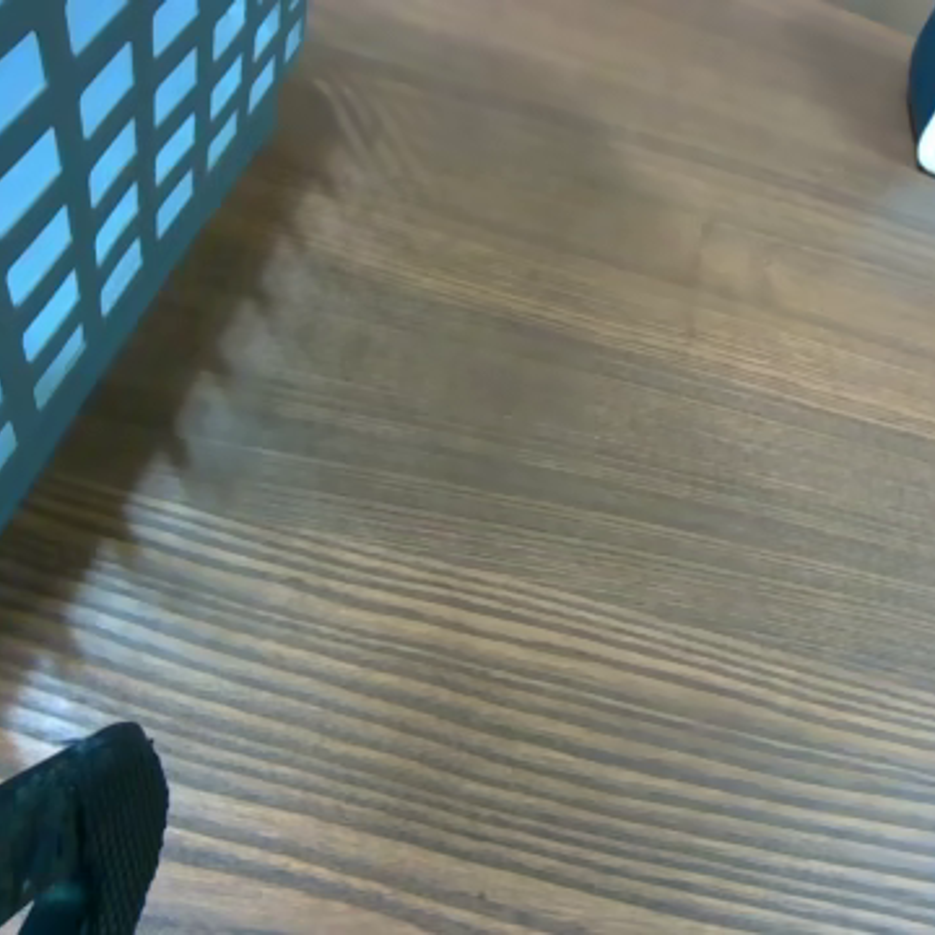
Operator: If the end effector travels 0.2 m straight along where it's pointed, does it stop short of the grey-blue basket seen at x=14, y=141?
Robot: No
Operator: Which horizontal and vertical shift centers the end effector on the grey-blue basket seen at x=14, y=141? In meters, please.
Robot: Left by 0.120 m, up by 0.057 m
